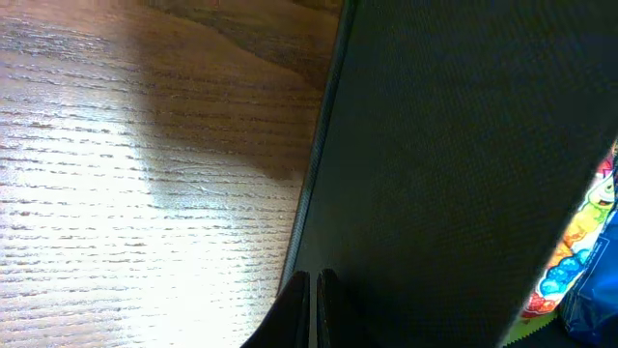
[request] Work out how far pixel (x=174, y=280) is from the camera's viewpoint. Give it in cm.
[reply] I'd say 11.9 cm.
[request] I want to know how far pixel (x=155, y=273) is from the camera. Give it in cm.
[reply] It's about 11.5 cm away.
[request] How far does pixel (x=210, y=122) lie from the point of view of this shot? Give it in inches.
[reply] Approximately 3.9 in.
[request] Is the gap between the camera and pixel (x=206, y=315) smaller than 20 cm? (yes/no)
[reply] yes
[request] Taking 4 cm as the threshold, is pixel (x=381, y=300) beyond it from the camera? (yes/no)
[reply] yes
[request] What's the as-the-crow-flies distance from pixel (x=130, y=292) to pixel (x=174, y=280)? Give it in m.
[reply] About 0.015 m, straight-line.
